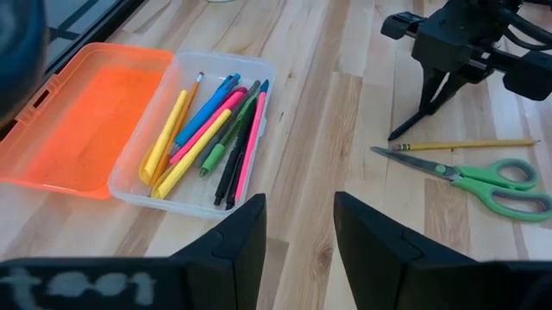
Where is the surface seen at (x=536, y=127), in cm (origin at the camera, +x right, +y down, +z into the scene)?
(34.0, -3.9, 36.3)

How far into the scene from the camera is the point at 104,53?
39.0cm

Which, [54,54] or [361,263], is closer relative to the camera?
[361,263]

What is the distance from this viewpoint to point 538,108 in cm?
38.2

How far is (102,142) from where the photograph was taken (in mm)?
331

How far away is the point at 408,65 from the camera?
0.42 m

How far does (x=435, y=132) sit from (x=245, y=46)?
301 mm

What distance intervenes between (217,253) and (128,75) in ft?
1.34

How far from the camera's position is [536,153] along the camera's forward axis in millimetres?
341

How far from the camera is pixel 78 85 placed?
37.1cm

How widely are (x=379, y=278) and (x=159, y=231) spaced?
0.845 feet

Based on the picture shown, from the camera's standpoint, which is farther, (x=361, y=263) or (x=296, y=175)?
(x=296, y=175)

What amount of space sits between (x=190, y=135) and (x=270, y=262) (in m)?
0.17

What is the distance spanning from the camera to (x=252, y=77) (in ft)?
1.25

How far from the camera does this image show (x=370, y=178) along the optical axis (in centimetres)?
31.7

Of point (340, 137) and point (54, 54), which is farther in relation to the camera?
point (54, 54)

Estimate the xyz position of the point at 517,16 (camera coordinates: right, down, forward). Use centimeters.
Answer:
(22.6, -13.3, 26.1)

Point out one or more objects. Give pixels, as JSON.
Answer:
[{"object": "clear plastic case", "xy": [258, 73]}]
